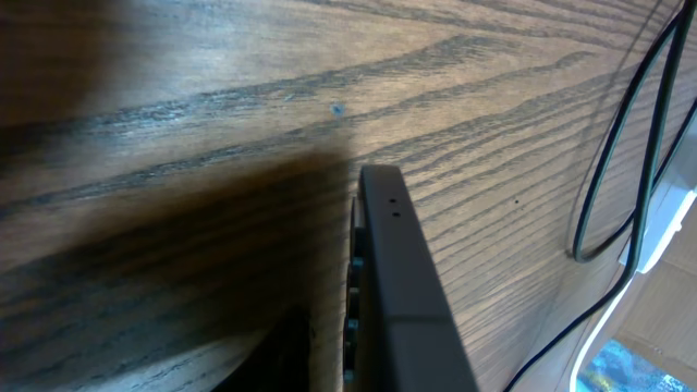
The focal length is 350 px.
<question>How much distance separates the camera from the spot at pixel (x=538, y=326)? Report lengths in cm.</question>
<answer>28.5 cm</answer>
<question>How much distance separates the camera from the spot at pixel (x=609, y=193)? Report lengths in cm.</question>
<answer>24.9 cm</answer>
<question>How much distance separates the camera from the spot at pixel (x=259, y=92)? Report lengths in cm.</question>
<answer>6.7 cm</answer>
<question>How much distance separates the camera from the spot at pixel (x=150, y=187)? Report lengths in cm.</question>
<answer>6.2 cm</answer>
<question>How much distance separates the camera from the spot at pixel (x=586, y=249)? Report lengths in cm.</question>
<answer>27.6 cm</answer>
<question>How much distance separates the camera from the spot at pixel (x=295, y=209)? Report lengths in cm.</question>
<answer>8.3 cm</answer>
